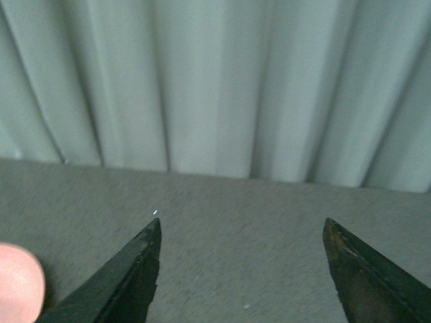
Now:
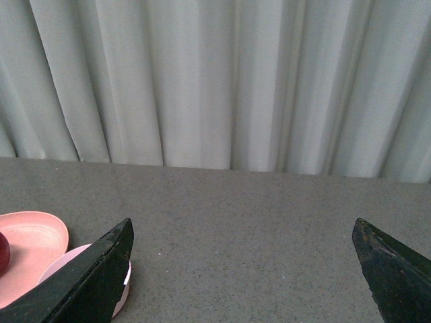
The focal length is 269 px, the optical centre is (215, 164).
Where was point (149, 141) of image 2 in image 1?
[150, 142]
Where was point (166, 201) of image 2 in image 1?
[174, 224]
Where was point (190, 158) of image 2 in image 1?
[202, 163]
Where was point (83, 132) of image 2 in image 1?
[66, 130]
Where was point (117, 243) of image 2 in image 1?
on the gripper
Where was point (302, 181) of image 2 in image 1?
[341, 197]
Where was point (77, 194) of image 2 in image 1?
[59, 212]
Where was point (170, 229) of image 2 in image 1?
[181, 268]
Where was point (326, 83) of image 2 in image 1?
[384, 75]
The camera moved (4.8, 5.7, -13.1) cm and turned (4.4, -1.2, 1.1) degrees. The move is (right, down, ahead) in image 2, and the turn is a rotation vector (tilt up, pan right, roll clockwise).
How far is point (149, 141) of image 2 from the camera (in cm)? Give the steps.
Match in image 1: (150, 142)
Lens distortion: small
Corrected for the turn = (150, 142) rotated by (-4.4, 1.2, -1.1) degrees = (156, 164)
Parallax in y = 164 - 141 = 23 px
Pixels from centre = 164 - 164 = 0 px
Depth = (focal length × move down - pixels from centre × move ahead) / parallax = (269 × 5.7 - 0 × (-13.1)) / 23 = (1533.3 - 0) / 23 = 1533.3 / 23 = 66.7 cm
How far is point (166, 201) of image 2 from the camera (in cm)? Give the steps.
Match in image 1: (174, 224)
Lens distortion: small
Corrected for the turn = (174, 224) rotated by (-4.4, 1.2, -1.1) degrees = (180, 247)
Parallax in y = 247 - 201 = 46 px
Pixels from centre = 247 - 164 = 83 px
Depth = (focal length × move down - pixels from centre × move ahead) / parallax = (269 × 5.7 - 83 × (-13.1)) / 46 = (1533.3 - (-1087.3)) / 46 = 2620.6 / 46 = 57.0 cm
